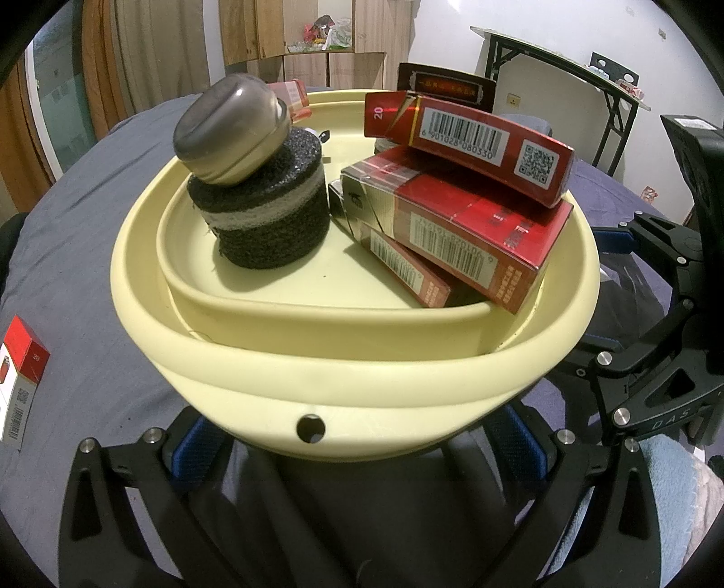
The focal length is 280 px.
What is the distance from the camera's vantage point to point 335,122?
0.20 metres

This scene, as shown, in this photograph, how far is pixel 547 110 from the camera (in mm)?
1141

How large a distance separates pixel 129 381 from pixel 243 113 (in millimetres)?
123

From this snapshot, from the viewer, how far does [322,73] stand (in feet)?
4.09

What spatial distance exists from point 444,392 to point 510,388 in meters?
0.02

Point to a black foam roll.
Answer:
(267, 216)

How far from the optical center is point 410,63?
107 millimetres

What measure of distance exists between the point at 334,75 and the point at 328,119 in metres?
1.58

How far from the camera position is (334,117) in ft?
0.64

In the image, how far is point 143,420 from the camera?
0.09m

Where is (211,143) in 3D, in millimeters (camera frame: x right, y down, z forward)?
(-44, -47, 65)

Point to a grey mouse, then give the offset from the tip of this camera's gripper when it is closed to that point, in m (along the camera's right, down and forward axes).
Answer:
[231, 130], offset (-0.037, -0.085, -0.066)

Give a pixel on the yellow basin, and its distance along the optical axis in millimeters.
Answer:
[353,375], 53 millimeters

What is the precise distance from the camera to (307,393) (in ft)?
0.17

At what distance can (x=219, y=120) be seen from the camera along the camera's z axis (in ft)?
0.20

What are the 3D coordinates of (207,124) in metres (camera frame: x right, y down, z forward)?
(-0.045, -0.052, 0.061)
